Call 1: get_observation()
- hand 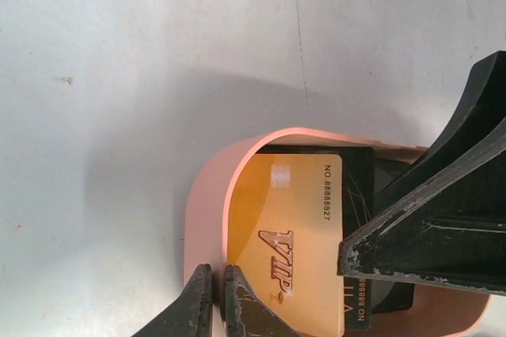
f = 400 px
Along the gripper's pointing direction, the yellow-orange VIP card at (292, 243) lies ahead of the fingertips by 28 mm.
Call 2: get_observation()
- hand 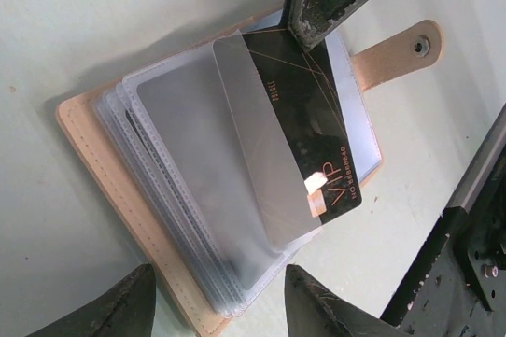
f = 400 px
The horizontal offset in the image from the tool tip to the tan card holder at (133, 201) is 31 mm left.
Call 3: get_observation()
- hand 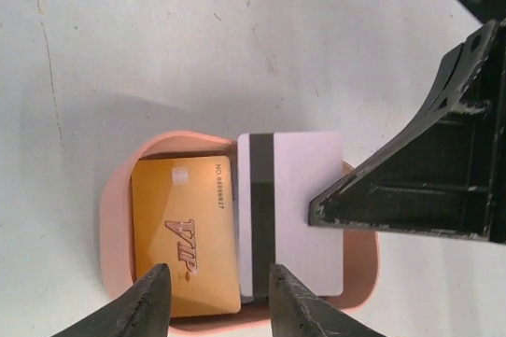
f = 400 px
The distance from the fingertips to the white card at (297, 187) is 81 mm.
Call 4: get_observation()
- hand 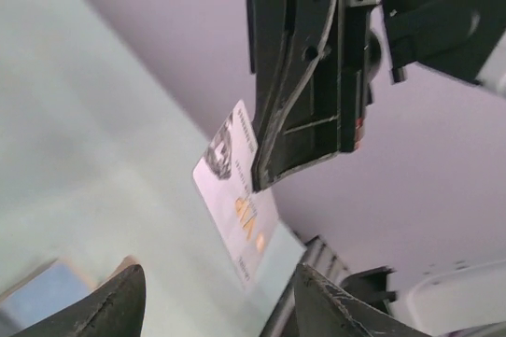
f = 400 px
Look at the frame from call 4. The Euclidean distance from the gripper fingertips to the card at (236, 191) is 56 mm.
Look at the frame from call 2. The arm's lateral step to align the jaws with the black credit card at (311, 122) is 39 mm right.
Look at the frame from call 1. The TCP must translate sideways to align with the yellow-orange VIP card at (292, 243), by 33 mm right.
